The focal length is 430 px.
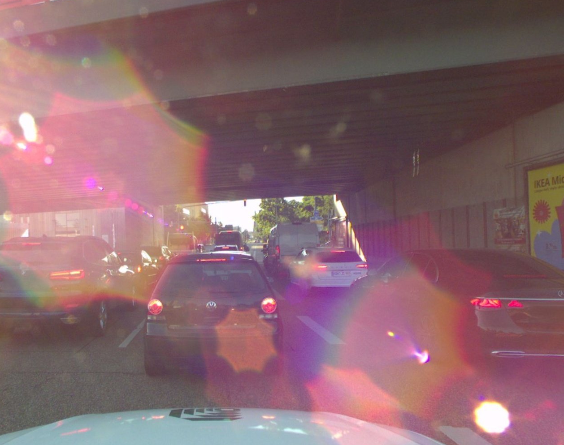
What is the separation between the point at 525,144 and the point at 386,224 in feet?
38.7

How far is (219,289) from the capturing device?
15.2ft

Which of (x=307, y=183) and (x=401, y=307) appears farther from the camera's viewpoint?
(x=307, y=183)

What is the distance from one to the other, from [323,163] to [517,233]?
9.22 metres

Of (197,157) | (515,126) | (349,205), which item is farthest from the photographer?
(349,205)

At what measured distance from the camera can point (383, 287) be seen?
7567 millimetres

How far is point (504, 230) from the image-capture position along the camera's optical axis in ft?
45.9

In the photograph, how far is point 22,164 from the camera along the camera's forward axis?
52.6 feet

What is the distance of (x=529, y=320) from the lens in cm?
521

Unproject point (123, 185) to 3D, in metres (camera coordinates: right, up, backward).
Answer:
(-9.06, 2.12, -23.56)

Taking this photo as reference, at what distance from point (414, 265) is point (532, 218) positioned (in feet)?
23.6

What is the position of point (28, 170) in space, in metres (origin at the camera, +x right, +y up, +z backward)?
(-11.09, 2.27, -17.40)

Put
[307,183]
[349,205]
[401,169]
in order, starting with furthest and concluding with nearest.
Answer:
[349,205] → [307,183] → [401,169]

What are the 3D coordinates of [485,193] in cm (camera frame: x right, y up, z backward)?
(611, 85, -1514)

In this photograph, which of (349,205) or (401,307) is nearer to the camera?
(401,307)

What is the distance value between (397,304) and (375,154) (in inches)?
533

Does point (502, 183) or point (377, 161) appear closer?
point (502, 183)

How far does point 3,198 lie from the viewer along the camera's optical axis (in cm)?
2661

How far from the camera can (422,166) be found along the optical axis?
19.9 m

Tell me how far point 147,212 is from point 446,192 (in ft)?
69.8

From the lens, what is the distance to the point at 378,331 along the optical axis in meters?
7.96

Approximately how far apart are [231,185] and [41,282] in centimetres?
2104

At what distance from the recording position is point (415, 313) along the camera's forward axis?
21.3 feet
